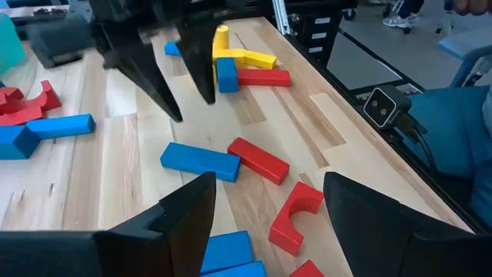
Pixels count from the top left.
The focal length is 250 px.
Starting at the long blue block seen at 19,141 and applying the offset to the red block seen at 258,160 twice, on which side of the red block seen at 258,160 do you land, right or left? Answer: right
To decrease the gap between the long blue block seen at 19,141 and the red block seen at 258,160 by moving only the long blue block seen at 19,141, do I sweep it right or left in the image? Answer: right
